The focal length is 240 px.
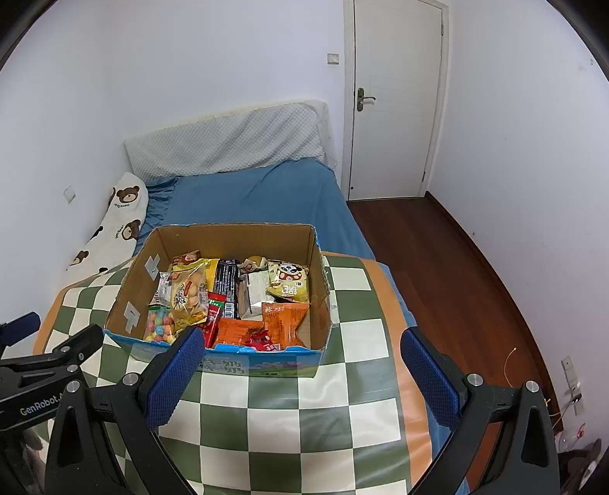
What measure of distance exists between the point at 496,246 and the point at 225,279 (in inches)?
73.47

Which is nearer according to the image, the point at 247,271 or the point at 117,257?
the point at 247,271

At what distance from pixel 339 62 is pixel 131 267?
175.7cm

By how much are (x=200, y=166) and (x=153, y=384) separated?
1820 mm

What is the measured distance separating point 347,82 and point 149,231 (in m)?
1.659

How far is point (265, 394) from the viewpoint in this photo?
319mm

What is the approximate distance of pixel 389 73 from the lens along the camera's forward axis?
53.90 inches

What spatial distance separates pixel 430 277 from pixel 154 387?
1.721 m

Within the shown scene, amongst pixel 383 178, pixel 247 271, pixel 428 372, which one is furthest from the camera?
pixel 383 178

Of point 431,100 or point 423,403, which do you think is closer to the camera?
point 423,403

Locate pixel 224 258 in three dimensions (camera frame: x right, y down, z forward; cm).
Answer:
(-17.0, 2.3, 49.1)

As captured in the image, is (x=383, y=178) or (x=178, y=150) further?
(x=383, y=178)

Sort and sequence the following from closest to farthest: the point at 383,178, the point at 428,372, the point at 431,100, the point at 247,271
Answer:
the point at 428,372 < the point at 247,271 < the point at 431,100 < the point at 383,178

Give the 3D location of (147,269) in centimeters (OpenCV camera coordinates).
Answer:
(-31.3, 4.0, 40.2)

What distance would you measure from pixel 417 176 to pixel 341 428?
2.283 metres

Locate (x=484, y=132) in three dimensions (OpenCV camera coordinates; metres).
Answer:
(1.329, -0.870, 1.234)

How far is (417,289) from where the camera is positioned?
1425 millimetres

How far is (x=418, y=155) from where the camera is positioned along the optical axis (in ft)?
6.263

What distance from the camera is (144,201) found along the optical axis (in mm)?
1292

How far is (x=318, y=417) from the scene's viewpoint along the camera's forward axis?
29.8 centimetres

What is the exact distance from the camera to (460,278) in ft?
4.838

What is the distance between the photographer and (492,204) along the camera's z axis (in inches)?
53.18

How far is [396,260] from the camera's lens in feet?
5.310
